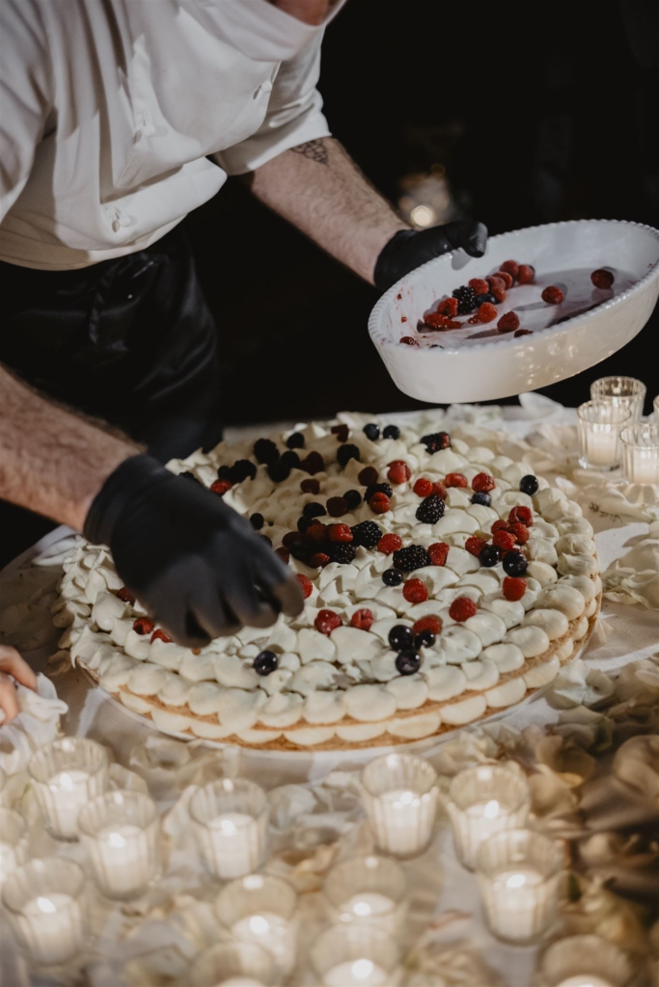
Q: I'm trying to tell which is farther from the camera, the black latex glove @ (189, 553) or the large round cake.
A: The large round cake
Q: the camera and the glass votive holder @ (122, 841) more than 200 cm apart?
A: No
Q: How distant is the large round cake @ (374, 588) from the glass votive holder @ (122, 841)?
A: ~33.5 cm
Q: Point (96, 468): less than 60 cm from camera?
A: No
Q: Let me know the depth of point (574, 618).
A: ~117.4 cm
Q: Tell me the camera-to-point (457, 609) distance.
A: ~118.1 cm
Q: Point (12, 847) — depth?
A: ~103.1 cm
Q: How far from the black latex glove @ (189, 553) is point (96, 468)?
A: ~11.4 cm
